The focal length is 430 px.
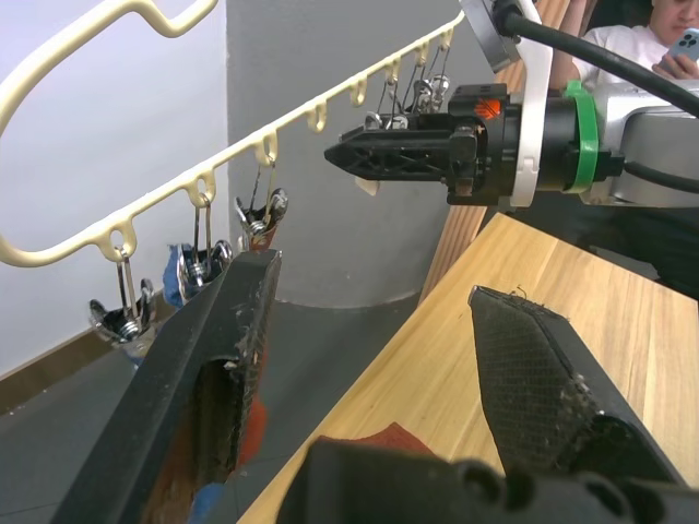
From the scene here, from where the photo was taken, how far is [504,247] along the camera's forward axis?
23.08 inches

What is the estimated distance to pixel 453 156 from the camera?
0.709ft

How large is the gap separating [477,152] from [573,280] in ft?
1.32

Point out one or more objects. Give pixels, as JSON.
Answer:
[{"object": "seated person", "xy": [643, 43]}]

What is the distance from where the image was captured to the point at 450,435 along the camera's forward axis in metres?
0.38

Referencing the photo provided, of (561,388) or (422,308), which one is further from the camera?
(422,308)

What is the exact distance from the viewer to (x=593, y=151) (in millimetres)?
211

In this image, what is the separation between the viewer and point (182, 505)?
64mm

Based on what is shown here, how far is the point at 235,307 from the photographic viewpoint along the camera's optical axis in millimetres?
72

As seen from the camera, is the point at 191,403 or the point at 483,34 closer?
the point at 191,403

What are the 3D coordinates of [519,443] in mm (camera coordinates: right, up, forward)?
(32, -34, 79)

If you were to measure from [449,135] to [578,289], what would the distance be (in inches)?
15.92

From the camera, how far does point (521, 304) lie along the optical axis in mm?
88

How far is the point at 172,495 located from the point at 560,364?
0.06 m

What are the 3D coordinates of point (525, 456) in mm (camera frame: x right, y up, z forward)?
(32, -35, 76)

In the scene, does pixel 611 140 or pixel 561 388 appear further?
pixel 611 140

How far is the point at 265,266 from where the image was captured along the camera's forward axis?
83 millimetres

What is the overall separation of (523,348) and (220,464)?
59 mm
